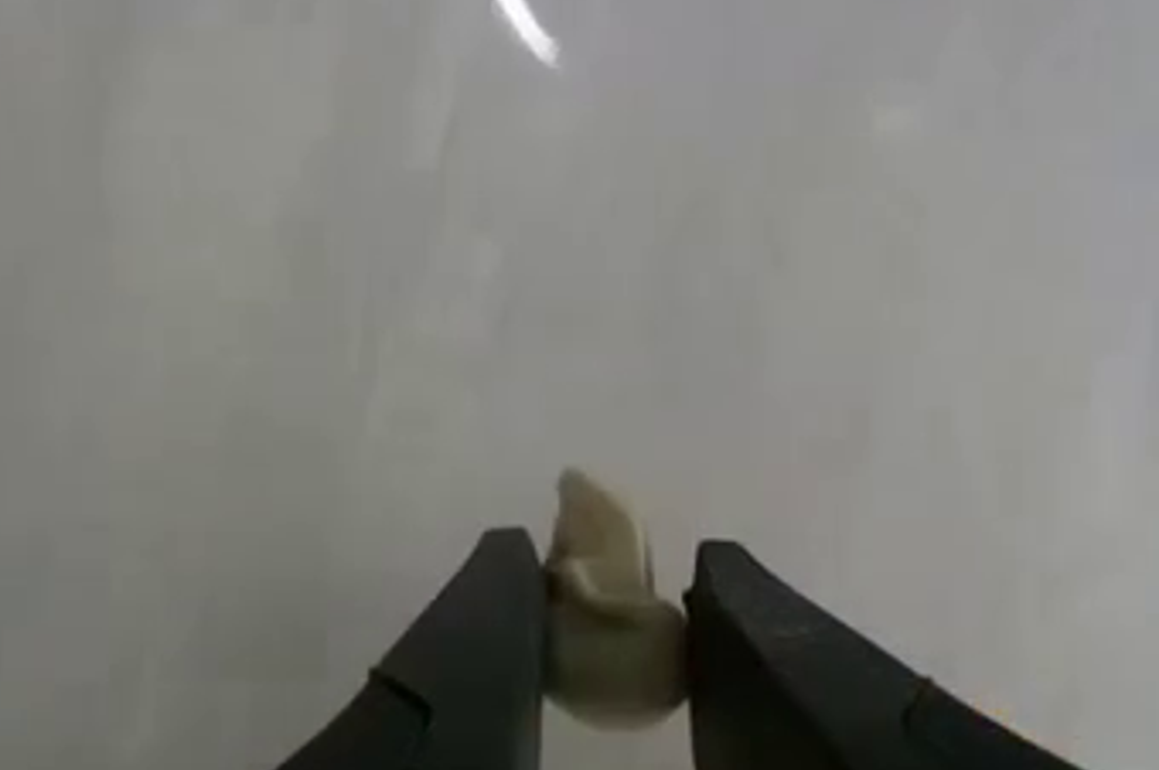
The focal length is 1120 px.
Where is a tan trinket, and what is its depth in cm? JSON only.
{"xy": [601, 618], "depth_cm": 10.1}
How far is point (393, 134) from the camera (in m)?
0.141
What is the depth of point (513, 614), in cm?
8.7
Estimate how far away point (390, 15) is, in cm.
14.5
